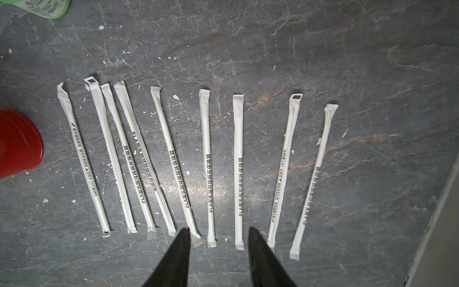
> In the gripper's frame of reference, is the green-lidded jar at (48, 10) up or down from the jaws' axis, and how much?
Looks like 5 inches up.
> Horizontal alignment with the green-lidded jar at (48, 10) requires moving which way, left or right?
Left, that's it.
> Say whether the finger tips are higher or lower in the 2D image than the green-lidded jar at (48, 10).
The finger tips are lower in the 2D image.
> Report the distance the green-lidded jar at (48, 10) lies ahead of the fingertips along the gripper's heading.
Around 7 inches forward.
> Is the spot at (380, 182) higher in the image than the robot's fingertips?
Yes.
